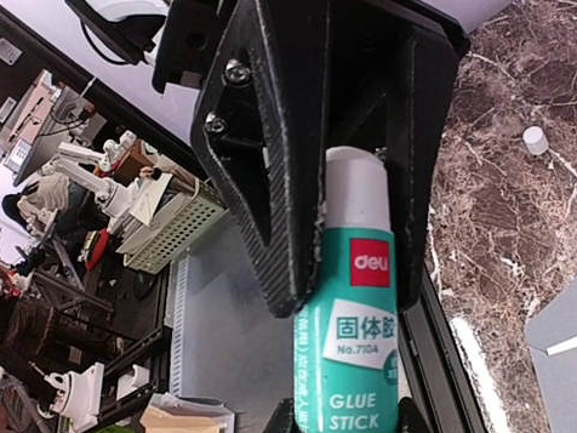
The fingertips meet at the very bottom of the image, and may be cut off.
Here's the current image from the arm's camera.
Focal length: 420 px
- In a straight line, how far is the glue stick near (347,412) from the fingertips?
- Approximately 0.023m
